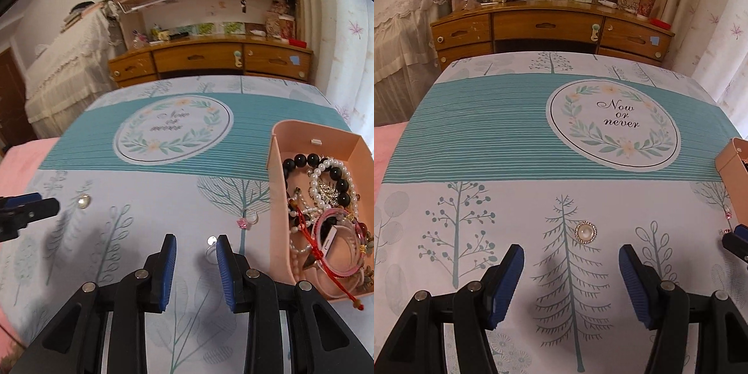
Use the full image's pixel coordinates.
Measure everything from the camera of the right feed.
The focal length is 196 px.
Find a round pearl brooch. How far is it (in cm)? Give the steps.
Pixel: (586, 233)
Endpoints: (582, 221), (589, 243)
Size in the image = √((589 - 582)² + (243 - 221)²) = 23 px
Physical size ≈ 2.2 cm
Distance from the camera = focal length × physical size / size in the image = 196 × 2.2 / 23 = 18.7 cm
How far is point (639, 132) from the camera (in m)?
0.272
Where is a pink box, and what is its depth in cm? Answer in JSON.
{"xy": [733, 166], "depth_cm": 22.4}
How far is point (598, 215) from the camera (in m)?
0.199
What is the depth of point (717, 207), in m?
0.224
